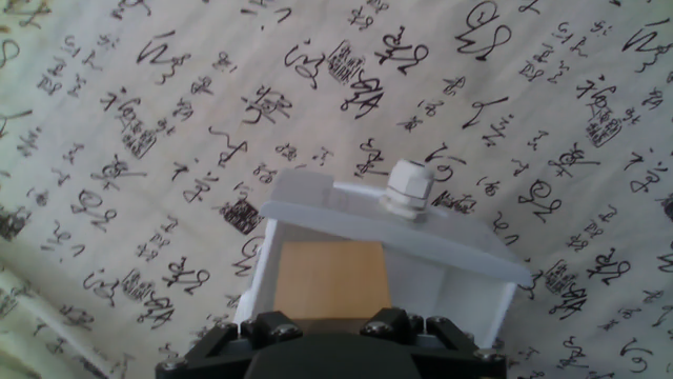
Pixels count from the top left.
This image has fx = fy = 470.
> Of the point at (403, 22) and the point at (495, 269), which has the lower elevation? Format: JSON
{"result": "point at (403, 22)"}
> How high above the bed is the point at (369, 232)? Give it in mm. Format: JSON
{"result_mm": 176}
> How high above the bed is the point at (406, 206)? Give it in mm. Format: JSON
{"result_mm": 159}
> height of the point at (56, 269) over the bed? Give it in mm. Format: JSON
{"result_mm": 0}
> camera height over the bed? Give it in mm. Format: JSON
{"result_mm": 426}
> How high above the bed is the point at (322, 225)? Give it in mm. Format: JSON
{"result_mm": 179}
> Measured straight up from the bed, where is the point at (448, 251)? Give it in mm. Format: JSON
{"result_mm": 175}
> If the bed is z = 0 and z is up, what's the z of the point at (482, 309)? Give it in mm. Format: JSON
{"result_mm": 158}
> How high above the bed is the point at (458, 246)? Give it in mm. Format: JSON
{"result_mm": 173}
